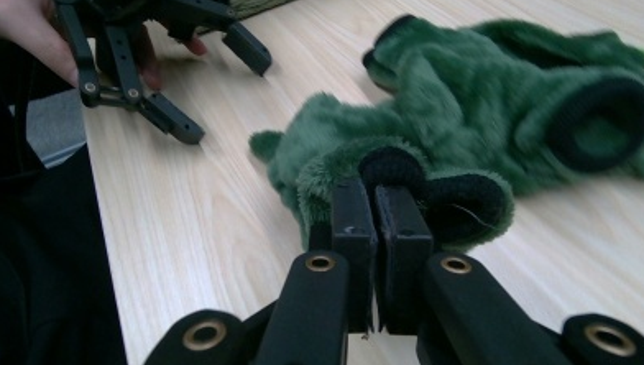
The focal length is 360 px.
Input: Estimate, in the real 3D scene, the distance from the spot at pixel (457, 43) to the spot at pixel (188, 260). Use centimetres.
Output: I'd say 21 cm.
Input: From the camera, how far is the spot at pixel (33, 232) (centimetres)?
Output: Around 31 cm.
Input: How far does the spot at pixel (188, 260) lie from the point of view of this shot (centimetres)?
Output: 20 cm.
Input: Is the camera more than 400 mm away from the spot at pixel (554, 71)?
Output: no
